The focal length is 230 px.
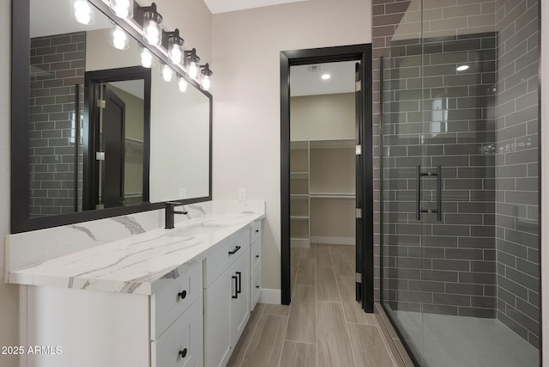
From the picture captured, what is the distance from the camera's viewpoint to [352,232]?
4156 millimetres

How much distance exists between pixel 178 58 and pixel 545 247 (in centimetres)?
223

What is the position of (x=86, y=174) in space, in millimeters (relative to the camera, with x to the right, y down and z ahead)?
(-858, -43, 1056)

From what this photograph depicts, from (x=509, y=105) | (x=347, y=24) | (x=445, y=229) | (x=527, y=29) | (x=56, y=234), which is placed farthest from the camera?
(x=347, y=24)

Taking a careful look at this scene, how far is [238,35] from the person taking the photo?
7.66ft

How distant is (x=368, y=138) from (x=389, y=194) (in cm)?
53

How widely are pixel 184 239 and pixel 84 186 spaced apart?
0.51 meters

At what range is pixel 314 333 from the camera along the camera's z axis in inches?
69.8

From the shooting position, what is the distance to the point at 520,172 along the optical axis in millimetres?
1224

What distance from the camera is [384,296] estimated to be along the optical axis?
205 cm

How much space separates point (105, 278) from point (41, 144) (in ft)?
1.95

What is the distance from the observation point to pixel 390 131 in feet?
6.61

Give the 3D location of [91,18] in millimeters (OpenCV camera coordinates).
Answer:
(-862, -775, 1091)

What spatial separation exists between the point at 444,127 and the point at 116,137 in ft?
6.92

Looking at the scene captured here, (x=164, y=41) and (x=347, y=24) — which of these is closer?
(x=164, y=41)

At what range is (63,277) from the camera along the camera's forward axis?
28.4 inches

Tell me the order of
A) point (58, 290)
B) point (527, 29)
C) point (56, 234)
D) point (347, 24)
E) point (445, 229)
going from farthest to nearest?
1. point (347, 24)
2. point (445, 229)
3. point (527, 29)
4. point (56, 234)
5. point (58, 290)

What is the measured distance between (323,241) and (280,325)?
256 cm

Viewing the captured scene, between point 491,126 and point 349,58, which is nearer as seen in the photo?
point 491,126

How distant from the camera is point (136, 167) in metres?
1.38

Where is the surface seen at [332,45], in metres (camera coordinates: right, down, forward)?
(0.54, -1.29, 2.17)

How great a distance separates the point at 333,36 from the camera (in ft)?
7.13

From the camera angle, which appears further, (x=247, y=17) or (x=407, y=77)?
(x=247, y=17)
